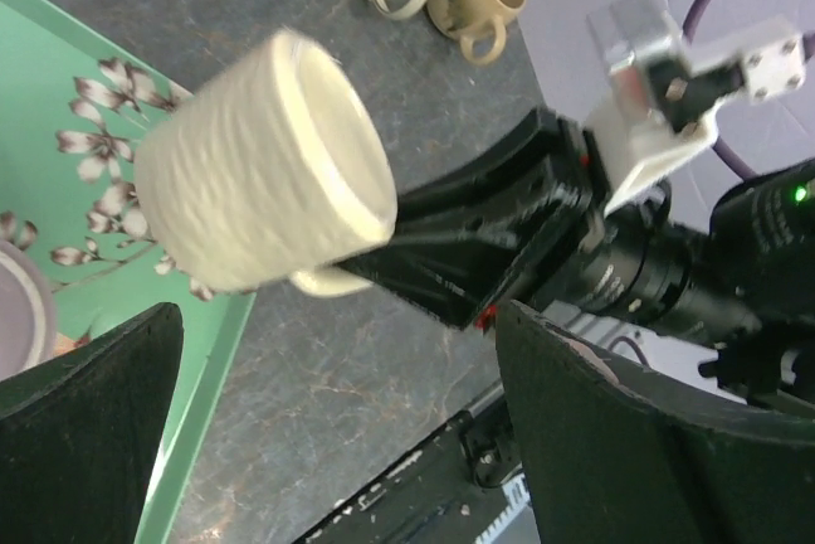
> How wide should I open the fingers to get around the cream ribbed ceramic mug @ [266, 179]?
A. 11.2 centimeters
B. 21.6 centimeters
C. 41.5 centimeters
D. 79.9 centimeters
A
